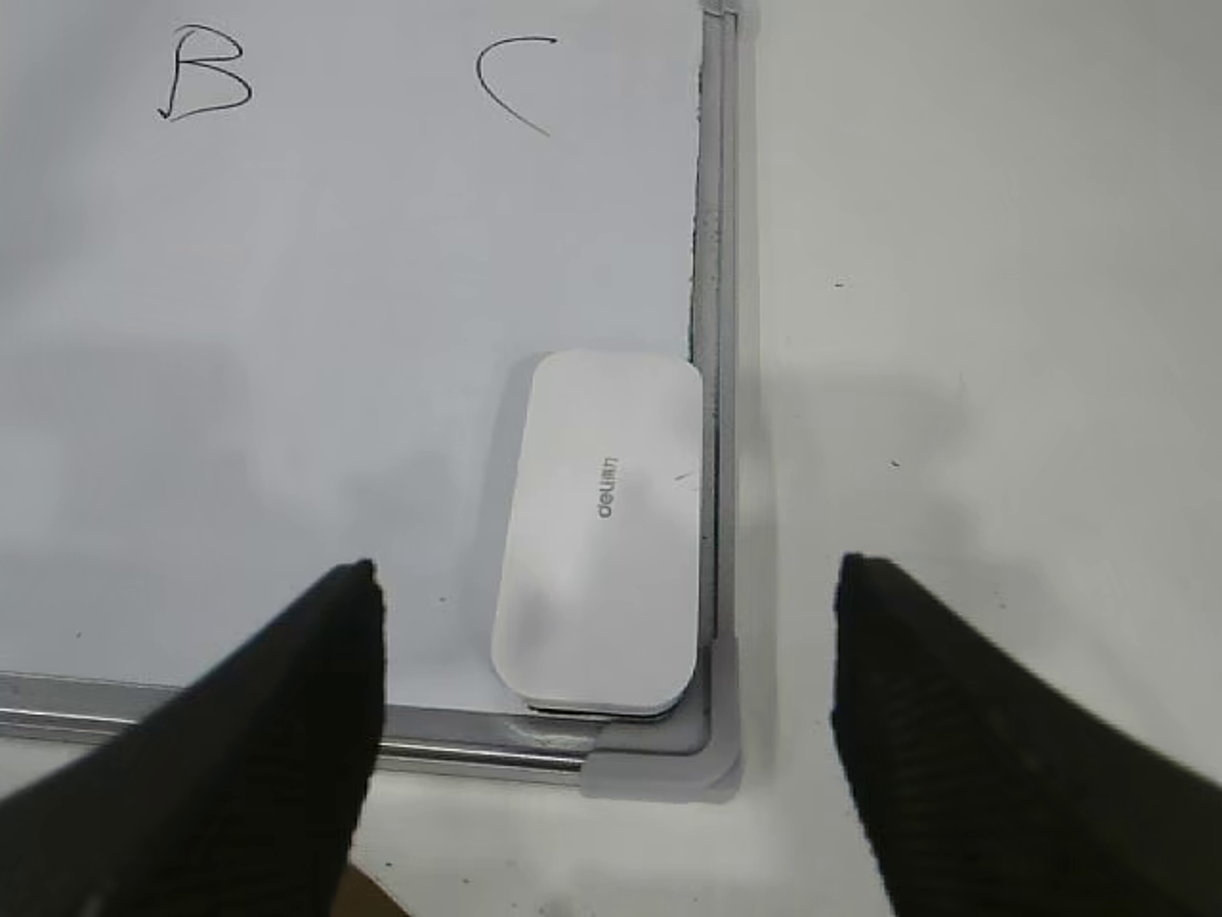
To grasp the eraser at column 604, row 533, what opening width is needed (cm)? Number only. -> 6.1
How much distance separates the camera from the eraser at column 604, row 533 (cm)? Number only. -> 30.1
